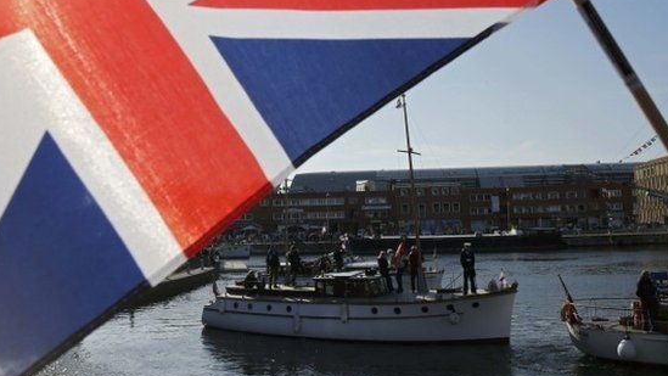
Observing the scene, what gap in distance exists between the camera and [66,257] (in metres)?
2.53

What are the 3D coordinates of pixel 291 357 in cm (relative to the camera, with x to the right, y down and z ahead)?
(-170, 674, 2679)

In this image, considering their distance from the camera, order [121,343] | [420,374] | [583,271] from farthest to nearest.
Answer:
1. [583,271]
2. [121,343]
3. [420,374]

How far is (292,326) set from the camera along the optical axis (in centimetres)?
2970

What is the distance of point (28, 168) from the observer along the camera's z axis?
8.32 ft

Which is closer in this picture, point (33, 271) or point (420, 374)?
point (33, 271)

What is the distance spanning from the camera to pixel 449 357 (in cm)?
2483

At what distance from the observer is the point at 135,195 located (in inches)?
106

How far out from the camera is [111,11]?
2.76m

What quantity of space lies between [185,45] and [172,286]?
52945 mm

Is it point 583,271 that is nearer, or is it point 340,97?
point 340,97

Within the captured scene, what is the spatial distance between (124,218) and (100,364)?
27.2 metres

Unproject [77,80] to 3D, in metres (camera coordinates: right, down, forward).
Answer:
(-1.03, -0.43, 2.68)

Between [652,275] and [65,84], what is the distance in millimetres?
25267

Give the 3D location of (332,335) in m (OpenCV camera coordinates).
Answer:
(-0.05, 6.18, 28.19)

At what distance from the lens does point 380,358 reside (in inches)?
993

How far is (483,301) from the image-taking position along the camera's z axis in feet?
86.2

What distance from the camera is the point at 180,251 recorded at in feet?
8.69

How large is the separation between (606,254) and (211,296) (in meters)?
49.3

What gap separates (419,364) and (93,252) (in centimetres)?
2262

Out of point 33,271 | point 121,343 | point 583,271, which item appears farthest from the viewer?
point 583,271

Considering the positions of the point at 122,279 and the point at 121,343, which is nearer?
the point at 122,279

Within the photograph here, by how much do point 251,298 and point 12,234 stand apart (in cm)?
2967
